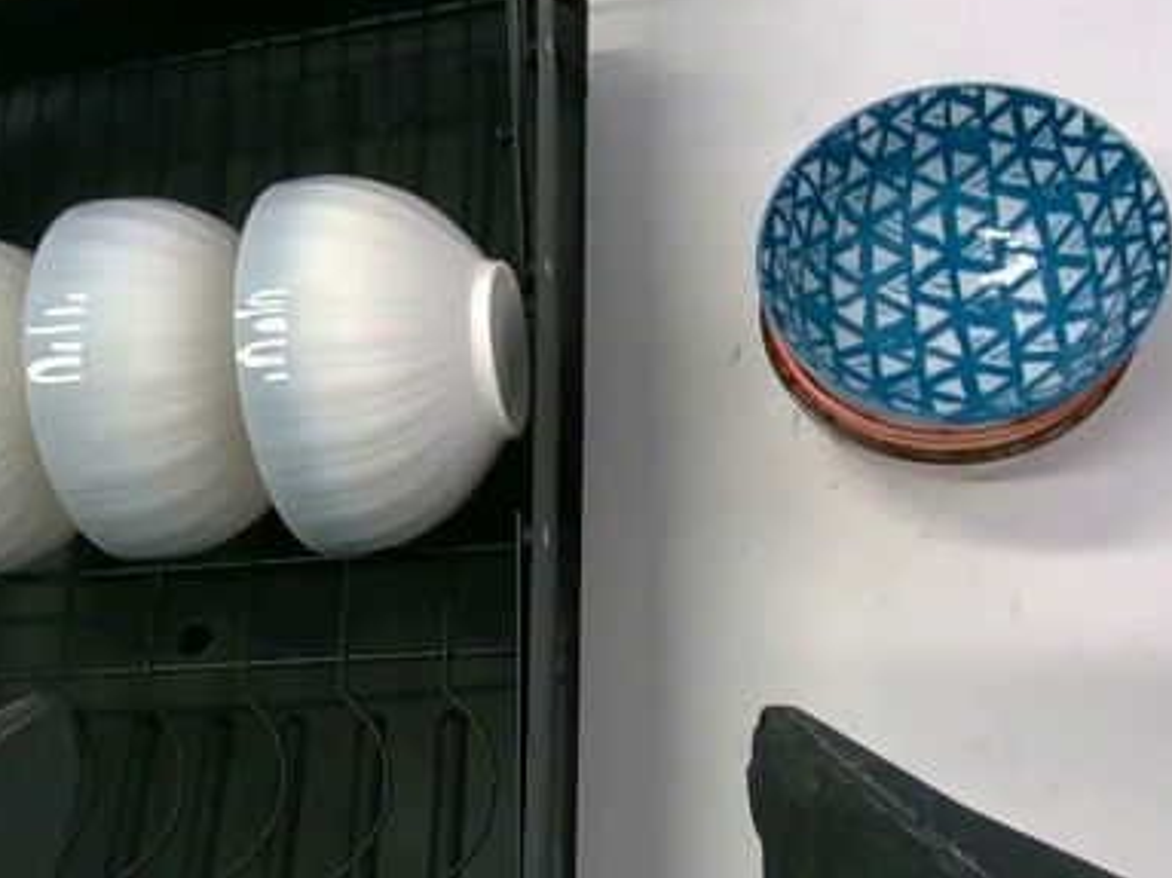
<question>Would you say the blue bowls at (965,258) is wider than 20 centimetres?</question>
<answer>nope</answer>
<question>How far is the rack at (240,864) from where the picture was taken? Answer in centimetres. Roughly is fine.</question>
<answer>~41 centimetres</answer>
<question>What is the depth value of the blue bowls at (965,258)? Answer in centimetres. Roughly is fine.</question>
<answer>~41 centimetres</answer>
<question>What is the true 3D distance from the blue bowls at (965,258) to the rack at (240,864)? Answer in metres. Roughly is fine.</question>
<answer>~0.32 metres</answer>
